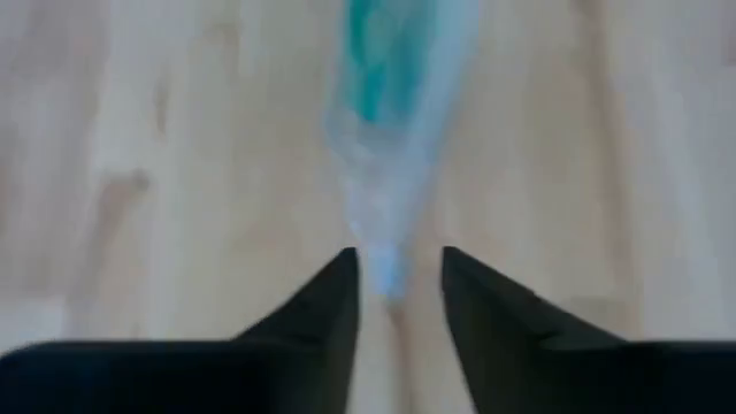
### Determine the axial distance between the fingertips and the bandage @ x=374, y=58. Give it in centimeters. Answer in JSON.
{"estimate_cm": 15.8}

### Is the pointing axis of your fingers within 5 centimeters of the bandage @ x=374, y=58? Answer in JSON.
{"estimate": false}

